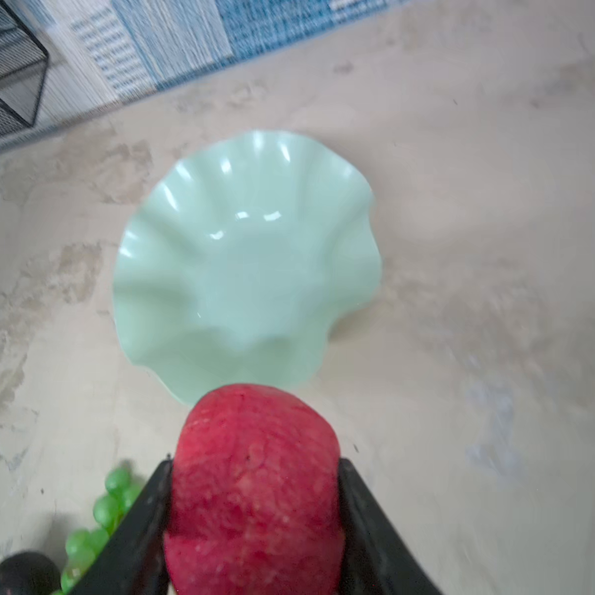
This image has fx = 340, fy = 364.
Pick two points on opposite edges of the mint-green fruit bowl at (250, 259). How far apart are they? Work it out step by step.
Real span ≈ 21.5 cm
Edge pixels: (160, 379), (331, 151)
Apparent span = √((331 - 160)² + (379 - 151)²) = 285 px
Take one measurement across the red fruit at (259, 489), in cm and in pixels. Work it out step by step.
Real span ≈ 4.1 cm
Edge pixels: (171, 489), (337, 489)
Apparent span = 337 - 171 = 166 px
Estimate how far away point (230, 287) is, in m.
0.33
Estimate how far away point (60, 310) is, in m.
0.40
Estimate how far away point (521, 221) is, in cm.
26.8
